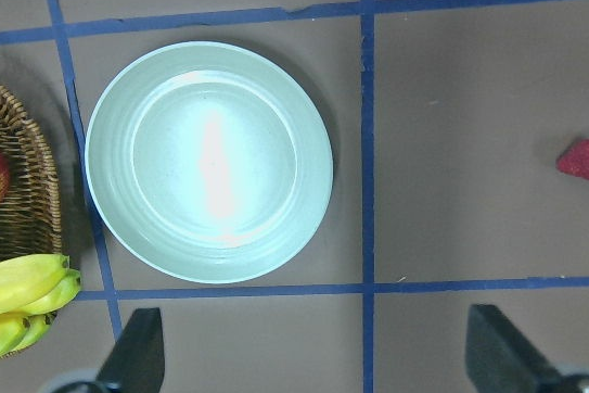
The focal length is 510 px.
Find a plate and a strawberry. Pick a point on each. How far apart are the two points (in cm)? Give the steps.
Plate: pixel (209, 151), depth ≈ 41.1 cm
Strawberry: pixel (588, 159), depth ≈ 37.9 cm
Difference in the image plane ≈ 28.8 cm
Depth difference = 41.1 − 37.9 = 3.2 cm
Distance = √(difference in the image plane² + depth difference²) = √(28.8² + 3.2²) = 29.0 cm
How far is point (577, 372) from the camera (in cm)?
46.8
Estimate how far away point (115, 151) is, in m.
0.409
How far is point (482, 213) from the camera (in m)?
0.423
